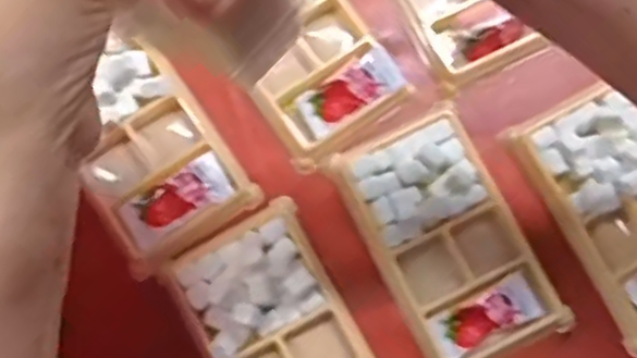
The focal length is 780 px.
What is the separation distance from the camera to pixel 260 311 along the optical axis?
1.326 ft

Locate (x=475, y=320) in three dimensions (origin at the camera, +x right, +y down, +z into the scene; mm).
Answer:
(82, 74, 399)

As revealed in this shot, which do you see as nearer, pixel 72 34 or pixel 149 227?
pixel 72 34

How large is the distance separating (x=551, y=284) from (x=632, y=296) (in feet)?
0.136

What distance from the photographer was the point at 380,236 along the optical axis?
414 millimetres

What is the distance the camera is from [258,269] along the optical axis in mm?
396

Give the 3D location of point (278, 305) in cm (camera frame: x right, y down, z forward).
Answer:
(-2.1, 6.6, 40.6)

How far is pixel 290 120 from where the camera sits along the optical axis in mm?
436

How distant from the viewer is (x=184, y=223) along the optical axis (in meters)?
0.419

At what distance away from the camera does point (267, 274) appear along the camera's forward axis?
1.302 feet

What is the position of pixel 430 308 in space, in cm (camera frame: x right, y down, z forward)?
(5.9, 6.8, 40.0)

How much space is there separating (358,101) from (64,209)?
0.816 feet

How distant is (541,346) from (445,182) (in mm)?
101

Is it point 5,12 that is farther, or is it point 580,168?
point 580,168

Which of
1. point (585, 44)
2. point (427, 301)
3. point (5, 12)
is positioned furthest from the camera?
point (427, 301)

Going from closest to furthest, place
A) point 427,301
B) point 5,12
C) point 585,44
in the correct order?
point 5,12 < point 585,44 < point 427,301

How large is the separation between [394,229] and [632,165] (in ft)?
0.426

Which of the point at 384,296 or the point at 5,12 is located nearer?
the point at 5,12

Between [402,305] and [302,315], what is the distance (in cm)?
5.3

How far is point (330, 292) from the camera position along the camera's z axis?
40.9 cm

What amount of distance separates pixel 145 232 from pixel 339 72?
136 mm

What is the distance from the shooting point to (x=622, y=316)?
1.308ft

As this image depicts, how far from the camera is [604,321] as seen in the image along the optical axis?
1.324 feet
